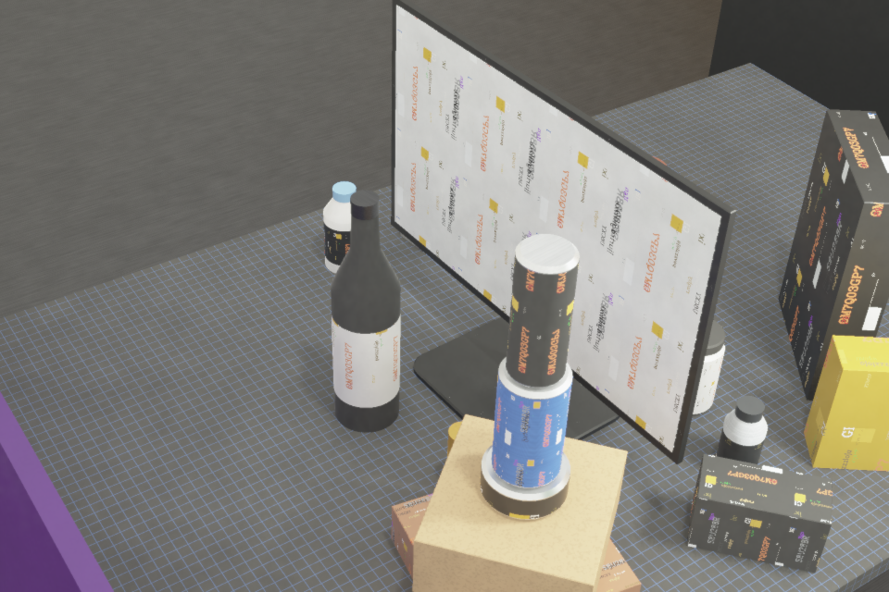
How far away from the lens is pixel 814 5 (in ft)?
8.40

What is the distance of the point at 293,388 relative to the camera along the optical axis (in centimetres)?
150.5

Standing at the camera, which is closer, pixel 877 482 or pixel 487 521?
pixel 487 521

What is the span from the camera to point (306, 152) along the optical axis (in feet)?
10.32

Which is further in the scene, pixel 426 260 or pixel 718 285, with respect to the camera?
pixel 426 260

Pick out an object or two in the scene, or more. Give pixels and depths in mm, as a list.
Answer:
- can (530, 430): 1120 mm
- bottle (366, 326): 1350 mm

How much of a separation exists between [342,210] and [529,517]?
1.918 feet

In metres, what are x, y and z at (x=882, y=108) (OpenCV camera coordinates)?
(0.869, -0.373, 2.504)

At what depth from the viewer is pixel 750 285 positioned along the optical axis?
1.69 meters

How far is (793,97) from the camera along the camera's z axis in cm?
208.6

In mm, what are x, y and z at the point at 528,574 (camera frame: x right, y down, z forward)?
(76, 254, 1148)

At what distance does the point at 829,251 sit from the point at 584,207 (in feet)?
1.17

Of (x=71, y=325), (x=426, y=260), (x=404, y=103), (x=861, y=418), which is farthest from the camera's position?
(x=426, y=260)

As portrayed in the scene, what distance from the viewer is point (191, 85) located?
3384mm

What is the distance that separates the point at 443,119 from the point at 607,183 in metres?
0.27

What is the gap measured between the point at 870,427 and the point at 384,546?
54.9 centimetres

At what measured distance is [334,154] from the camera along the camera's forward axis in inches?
123.62

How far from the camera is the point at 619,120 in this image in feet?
6.60
